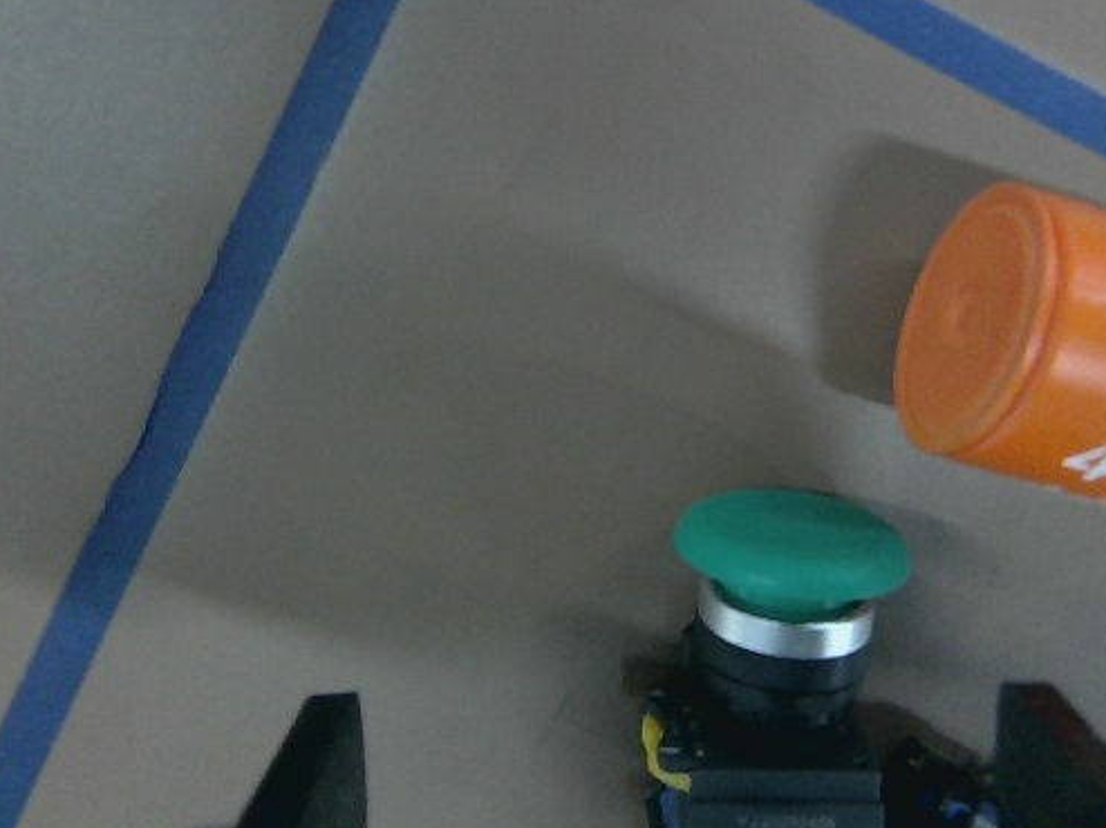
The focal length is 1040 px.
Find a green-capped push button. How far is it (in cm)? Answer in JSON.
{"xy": [791, 558], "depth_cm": 16.1}
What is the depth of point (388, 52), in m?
0.180
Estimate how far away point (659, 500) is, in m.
0.192
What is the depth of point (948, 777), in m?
0.189
